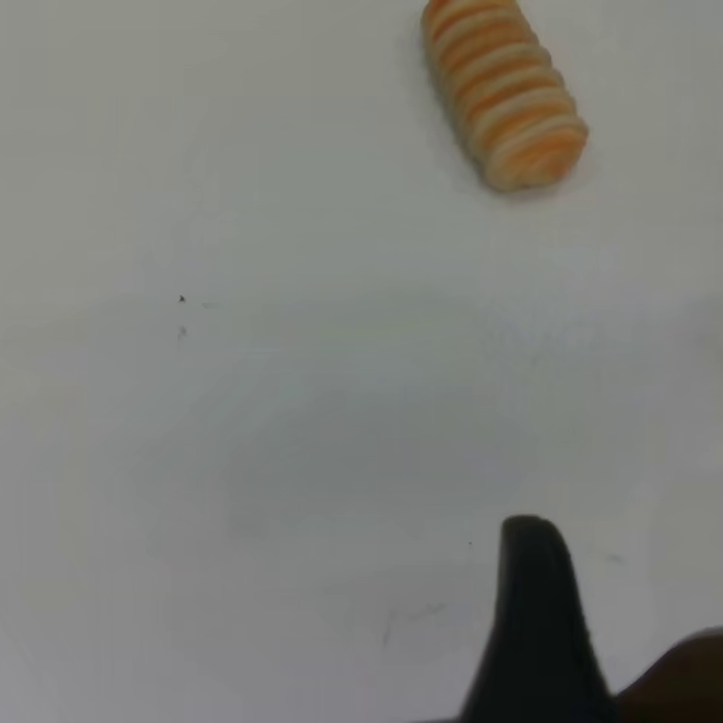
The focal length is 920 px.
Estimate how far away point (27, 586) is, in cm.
43.3
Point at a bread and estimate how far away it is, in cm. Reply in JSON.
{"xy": [518, 124], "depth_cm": 49.8}
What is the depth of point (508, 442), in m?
0.455
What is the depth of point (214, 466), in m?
0.456
